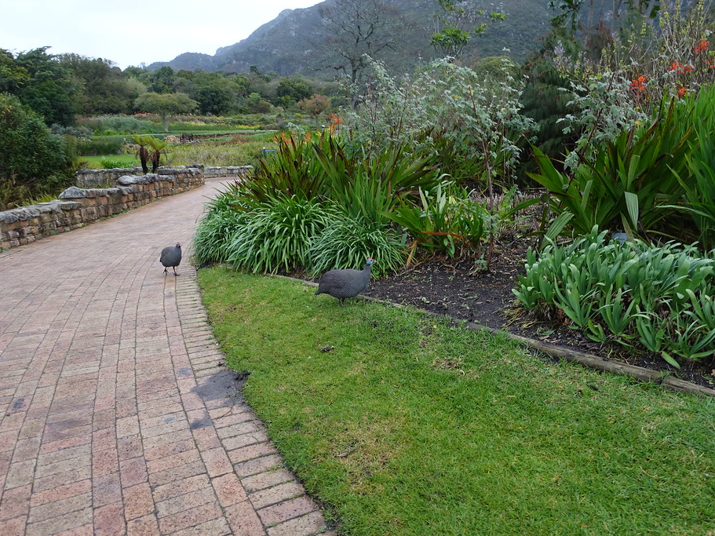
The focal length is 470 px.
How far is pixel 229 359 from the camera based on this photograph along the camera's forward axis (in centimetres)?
390

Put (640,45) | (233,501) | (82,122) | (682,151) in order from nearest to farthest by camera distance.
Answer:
(233,501)
(682,151)
(640,45)
(82,122)

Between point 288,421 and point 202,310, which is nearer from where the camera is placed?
point 288,421

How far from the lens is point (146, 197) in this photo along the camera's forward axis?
15.2 metres

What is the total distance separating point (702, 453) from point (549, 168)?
2691 millimetres

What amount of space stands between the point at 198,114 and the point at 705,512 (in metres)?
54.3

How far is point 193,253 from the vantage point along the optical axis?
7.82 meters

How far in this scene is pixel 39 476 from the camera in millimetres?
2626

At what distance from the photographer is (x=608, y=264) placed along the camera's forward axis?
3.35 m

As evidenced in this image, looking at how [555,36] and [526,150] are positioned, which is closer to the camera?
[526,150]

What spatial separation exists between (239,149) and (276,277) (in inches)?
865

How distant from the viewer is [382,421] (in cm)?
281

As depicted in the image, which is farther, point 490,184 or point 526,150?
point 526,150

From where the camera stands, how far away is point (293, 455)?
263 cm

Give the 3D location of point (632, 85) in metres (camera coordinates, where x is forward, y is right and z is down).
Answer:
(6.01, 3.50, -2.33)

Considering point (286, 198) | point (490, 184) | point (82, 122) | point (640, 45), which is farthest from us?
point (82, 122)

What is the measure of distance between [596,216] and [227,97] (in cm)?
5559

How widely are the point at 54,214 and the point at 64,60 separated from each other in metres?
51.5

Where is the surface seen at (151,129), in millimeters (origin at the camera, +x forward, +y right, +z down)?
(37774, -16591, -11205)

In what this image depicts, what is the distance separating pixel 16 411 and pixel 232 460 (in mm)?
1802

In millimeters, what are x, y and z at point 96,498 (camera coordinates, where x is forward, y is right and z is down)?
(2443, -1360, 1204)

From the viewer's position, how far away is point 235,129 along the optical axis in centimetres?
3866

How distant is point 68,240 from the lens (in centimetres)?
985
